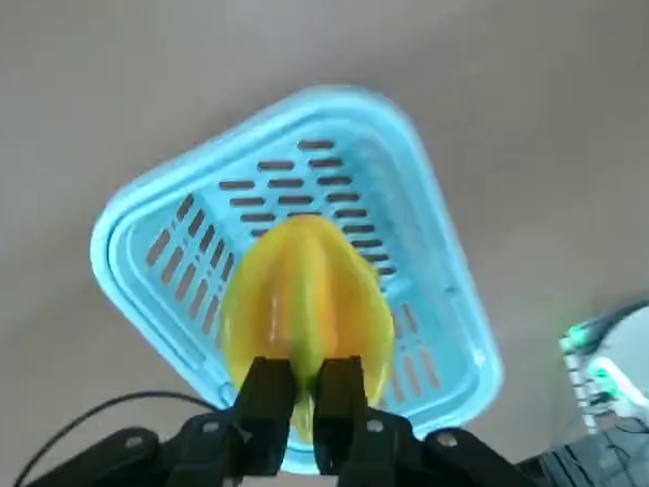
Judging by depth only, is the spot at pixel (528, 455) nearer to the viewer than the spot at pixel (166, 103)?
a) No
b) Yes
a
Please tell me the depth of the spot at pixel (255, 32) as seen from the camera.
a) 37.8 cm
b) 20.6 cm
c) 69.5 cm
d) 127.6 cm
a
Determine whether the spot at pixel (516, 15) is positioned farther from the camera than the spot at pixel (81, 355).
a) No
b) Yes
a
